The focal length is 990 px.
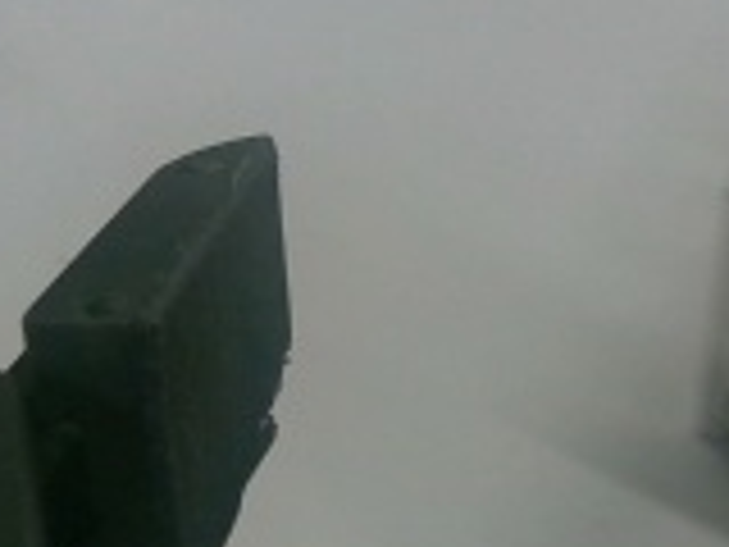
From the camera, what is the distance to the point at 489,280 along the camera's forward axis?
8.75 inches

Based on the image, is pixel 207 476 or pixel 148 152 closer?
pixel 207 476

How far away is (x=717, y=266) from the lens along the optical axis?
0.695 ft

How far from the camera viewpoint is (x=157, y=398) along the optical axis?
0.07 m

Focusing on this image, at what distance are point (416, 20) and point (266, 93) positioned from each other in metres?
0.05

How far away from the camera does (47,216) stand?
0.26m

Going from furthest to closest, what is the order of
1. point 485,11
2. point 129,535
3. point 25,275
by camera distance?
point 485,11, point 25,275, point 129,535

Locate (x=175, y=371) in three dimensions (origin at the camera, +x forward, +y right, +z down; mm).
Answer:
(75, -13, 7)

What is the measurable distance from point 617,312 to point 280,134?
0.336 ft

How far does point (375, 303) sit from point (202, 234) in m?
0.14

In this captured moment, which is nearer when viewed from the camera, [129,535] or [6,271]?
[129,535]

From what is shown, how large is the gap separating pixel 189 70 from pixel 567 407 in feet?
0.49

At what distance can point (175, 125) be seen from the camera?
272 mm

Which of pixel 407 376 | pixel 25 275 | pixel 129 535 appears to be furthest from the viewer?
pixel 25 275

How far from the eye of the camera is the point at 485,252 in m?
0.23

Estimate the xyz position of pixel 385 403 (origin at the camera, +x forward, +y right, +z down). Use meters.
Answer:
(0.208, 0.005, 0.027)

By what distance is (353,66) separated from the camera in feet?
0.90

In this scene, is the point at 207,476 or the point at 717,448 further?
the point at 717,448

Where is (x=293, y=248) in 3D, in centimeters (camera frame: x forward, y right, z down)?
(23.9, -1.6, -0.6)

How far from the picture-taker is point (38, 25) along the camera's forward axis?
30.9 cm

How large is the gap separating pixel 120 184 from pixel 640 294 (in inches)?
5.26

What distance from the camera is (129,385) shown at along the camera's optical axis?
0.241 ft

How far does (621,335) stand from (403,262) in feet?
0.17
